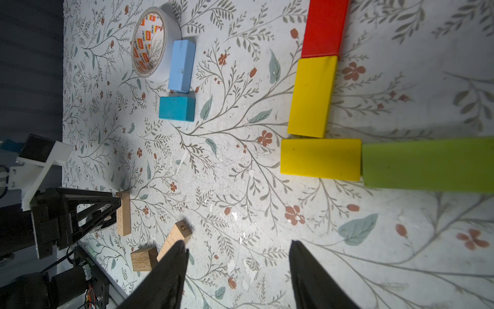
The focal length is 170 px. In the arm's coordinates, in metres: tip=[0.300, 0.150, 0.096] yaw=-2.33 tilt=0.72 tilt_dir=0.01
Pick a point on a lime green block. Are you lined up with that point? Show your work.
Lime green block: at (415, 168)
Going straight down, the gripper lands at: (288, 208)
Offset right in the picture ≈ 0.090 m
Offset up in the picture ≈ 0.041 m
Picture right, in the arm's axes = (cos(yaw), sin(yaw)) = (cos(-2.33), sin(-2.33)) = (-0.688, -0.725)
Picture up, in the arm's axes = (-sin(yaw), cos(yaw)) = (0.725, -0.688)
Move = offset right × picture right + offset up × picture up = 0.090 × (-0.688, -0.725) + 0.041 × (0.725, -0.688) = (-0.032, -0.093) m
Goal = tip + move = (0.300, 0.150) + (-0.032, -0.093) = (0.268, 0.057) m
Length of the move = √((-0.032)² + (-0.093)²) = 0.098 m
Lined up (within 0.02 m)? 0.098 ≥ 0.02, so no
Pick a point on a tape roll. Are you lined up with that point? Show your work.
Tape roll: at (157, 31)
Going straight down, the gripper lands at: (288, 208)
Offset right in the picture ≈ -0.210 m
Offset up in the picture ≈ 0.238 m
Picture right, in the arm's axes = (cos(yaw), sin(yaw)) = (cos(-2.33), sin(-2.33)) = (-0.688, -0.725)
Picture up, in the arm's axes = (-sin(yaw), cos(yaw)) = (0.725, -0.688)
Move = offset right × picture right + offset up × picture up = -0.210 × (-0.688, -0.725) + 0.238 × (0.725, -0.688) = (0.317, -0.011) m
Goal = tip + move = (0.300, 0.150) + (0.317, -0.011) = (0.617, 0.139) m
Length of the move = √(0.317² + (-0.011)²) = 0.317 m
Lined up (within 0.02 m)? 0.317 ≥ 0.02, so no
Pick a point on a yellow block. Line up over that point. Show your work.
Yellow block: at (316, 70)
Going straight down, the gripper lands at: (288, 208)
Offset right in the picture ≈ 0.030 m
Offset up in the picture ≈ 0.115 m
Picture right, in the arm's axes = (cos(yaw), sin(yaw)) = (cos(-2.33), sin(-2.33)) = (-0.688, -0.725)
Picture up, in the arm's axes = (-sin(yaw), cos(yaw)) = (0.725, -0.688)
Move = offset right × picture right + offset up × picture up = 0.030 × (-0.688, -0.725) + 0.115 × (0.725, -0.688) = (0.063, -0.101) m
Goal = tip + move = (0.300, 0.150) + (0.063, -0.101) = (0.363, 0.049) m
Length of the move = √(0.063² + (-0.101)²) = 0.119 m
Already lined up (within 0.02 m)? 0.119 ≥ 0.02, so no
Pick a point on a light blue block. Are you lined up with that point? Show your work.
Light blue block: at (184, 47)
Going straight down, the gripper lands at: (288, 208)
Offset right in the picture ≈ -0.129 m
Offset up in the picture ≈ 0.181 m
Picture right, in the arm's axes = (cos(yaw), sin(yaw)) = (cos(-2.33), sin(-2.33)) = (-0.688, -0.725)
Picture up, in the arm's axes = (-sin(yaw), cos(yaw)) = (0.725, -0.688)
Move = offset right × picture right + offset up × picture up = -0.129 × (-0.688, -0.725) + 0.181 × (0.725, -0.688) = (0.220, -0.031) m
Goal = tip + move = (0.300, 0.150) + (0.220, -0.031) = (0.520, 0.119) m
Length of the move = √(0.220² + (-0.031)²) = 0.222 m
Lined up (within 0.02 m)? 0.222 ≥ 0.02, so no
